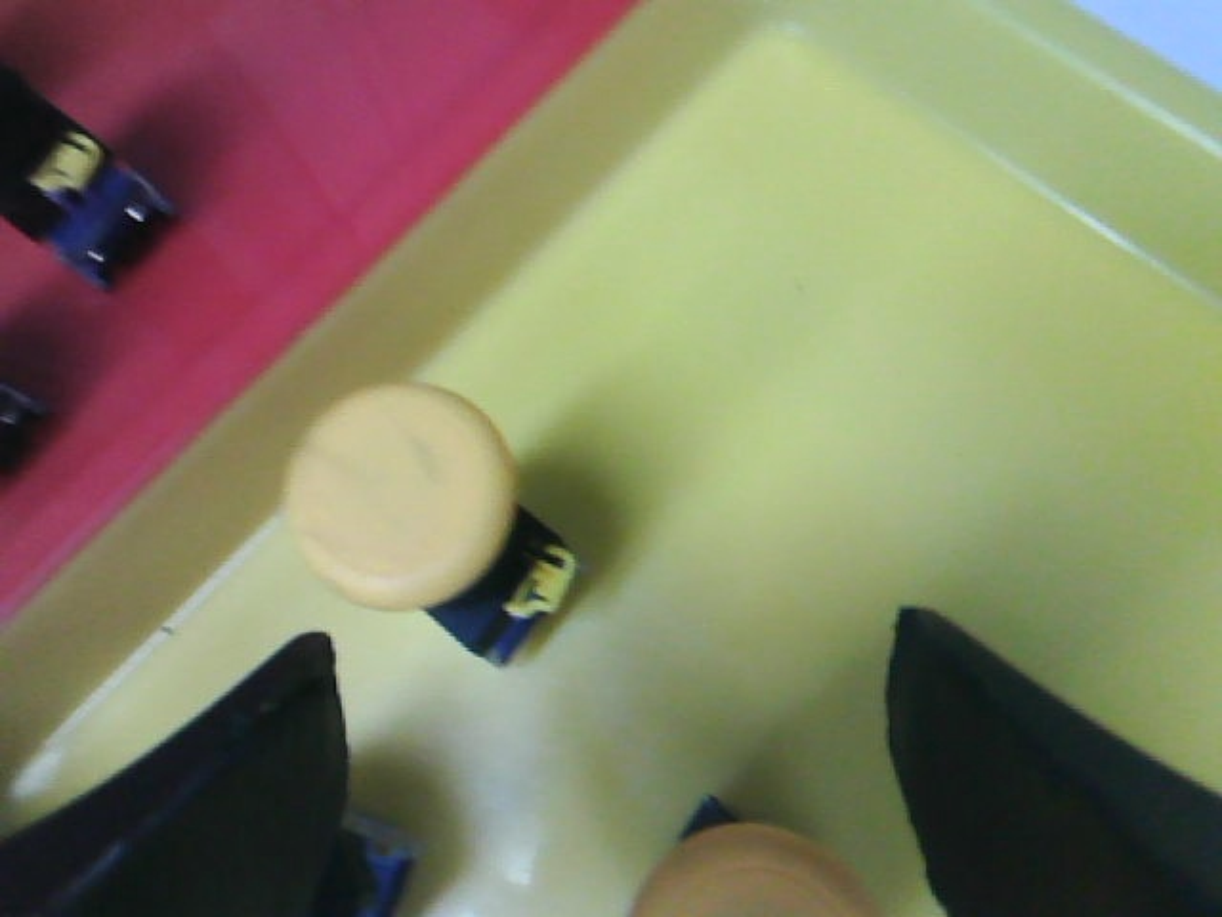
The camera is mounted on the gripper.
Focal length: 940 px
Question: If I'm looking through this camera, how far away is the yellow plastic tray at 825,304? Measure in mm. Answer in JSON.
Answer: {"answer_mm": 235}

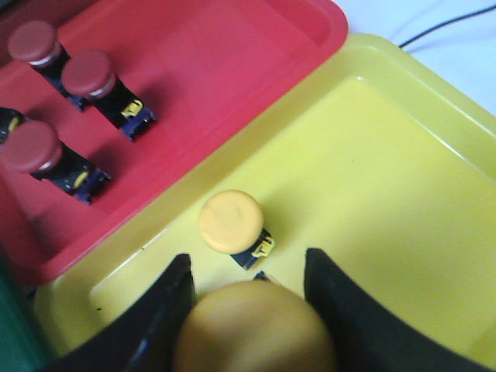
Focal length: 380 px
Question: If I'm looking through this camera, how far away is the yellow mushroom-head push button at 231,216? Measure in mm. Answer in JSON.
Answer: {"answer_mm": 218}

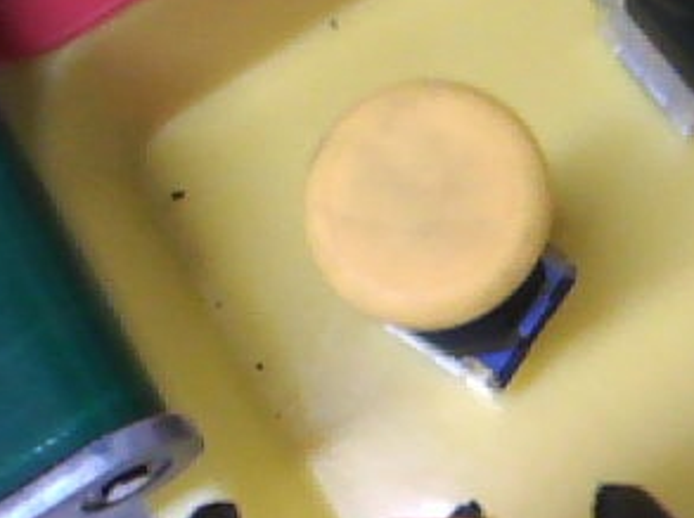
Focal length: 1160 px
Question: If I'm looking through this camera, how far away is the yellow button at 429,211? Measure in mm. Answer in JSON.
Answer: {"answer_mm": 173}

